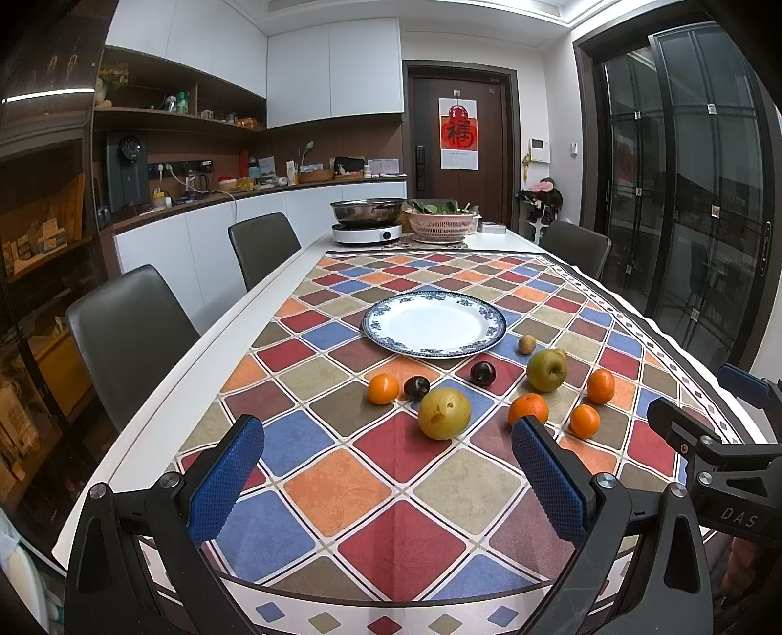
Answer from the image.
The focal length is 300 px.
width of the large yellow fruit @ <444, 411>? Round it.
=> 5 centimeters
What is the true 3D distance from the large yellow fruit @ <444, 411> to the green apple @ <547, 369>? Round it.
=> 14 centimeters
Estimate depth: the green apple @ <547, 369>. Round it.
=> 29 centimeters
